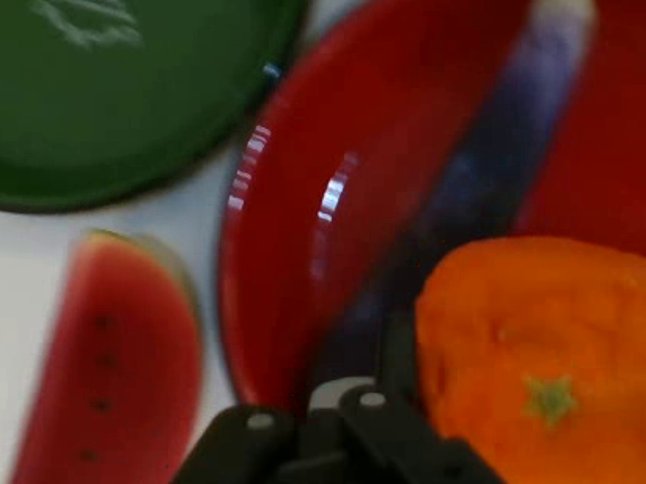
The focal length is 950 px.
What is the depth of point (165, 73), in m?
0.408
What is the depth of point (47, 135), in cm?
41.5
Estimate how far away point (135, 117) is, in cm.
40.8
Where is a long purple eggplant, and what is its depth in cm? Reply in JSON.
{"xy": [492, 167], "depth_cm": 33.7}
